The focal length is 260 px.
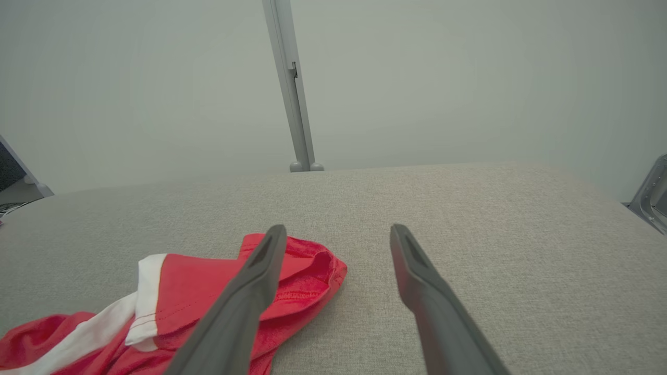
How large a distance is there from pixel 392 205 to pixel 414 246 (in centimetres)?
24.7

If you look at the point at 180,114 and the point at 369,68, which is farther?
the point at 180,114

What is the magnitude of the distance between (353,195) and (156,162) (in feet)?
2.517

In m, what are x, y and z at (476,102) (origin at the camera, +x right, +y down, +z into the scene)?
(0.350, -0.260, 0.624)

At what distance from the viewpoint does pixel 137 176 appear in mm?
864

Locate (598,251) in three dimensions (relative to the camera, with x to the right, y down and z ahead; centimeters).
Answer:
(26.6, 4.3, 24.6)

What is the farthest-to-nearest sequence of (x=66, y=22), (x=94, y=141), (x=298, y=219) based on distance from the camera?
(x=94, y=141)
(x=66, y=22)
(x=298, y=219)

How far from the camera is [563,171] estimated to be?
0.398 metres

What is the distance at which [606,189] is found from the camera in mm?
718

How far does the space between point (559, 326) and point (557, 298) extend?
0.028 m

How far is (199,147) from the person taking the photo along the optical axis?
2.557 feet

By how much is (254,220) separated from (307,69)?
1.486 ft

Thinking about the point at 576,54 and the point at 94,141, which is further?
the point at 94,141

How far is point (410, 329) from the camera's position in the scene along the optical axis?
0.197 meters

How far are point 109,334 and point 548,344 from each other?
0.320m

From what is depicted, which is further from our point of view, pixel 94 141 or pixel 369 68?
pixel 94 141

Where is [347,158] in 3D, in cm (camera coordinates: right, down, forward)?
(4.0, -14.5, 74.9)

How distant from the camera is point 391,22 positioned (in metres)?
0.544

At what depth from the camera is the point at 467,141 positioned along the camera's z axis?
68.4 centimetres

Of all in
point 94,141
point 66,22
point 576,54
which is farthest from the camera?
point 94,141

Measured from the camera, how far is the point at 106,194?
0.471 metres

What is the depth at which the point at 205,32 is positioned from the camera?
1.957 feet

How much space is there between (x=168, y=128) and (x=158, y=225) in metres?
0.542
